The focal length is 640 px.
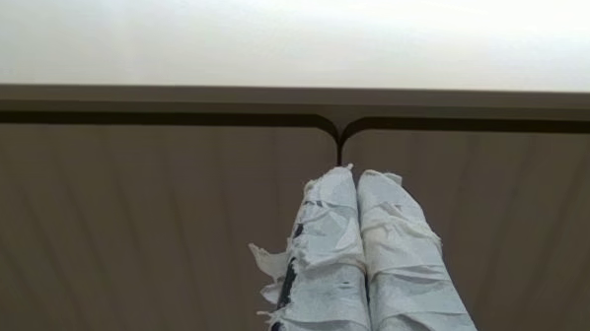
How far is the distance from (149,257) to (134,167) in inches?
4.80

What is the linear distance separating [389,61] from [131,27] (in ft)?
0.702

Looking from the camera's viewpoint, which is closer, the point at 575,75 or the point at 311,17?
the point at 575,75

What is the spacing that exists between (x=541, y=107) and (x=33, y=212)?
0.440 metres

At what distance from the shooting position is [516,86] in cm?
47.7

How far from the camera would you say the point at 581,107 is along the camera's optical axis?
479mm

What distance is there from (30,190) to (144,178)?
10.6 centimetres

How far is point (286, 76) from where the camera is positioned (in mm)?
490

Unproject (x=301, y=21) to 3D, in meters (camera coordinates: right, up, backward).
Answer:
(0.006, 0.119, -0.549)

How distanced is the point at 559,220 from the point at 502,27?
6.84 inches

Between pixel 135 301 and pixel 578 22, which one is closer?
pixel 578 22

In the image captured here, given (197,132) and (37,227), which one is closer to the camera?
(197,132)

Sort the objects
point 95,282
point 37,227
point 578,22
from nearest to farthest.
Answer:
point 578,22 < point 37,227 < point 95,282

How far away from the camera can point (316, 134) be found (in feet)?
1.657

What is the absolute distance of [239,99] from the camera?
0.488 m

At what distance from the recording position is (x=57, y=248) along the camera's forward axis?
61.9cm

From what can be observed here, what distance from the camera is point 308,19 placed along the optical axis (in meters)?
0.549

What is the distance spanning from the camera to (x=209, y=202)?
0.564 m

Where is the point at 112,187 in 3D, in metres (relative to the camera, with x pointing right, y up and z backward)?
(-0.157, -0.020, -0.557)

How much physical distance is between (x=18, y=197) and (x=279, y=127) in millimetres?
250

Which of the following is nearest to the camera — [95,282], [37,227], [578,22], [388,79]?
[388,79]

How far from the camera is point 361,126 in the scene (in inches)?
19.90

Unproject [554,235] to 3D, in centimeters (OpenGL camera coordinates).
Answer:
(23.5, -6.4, -57.3)
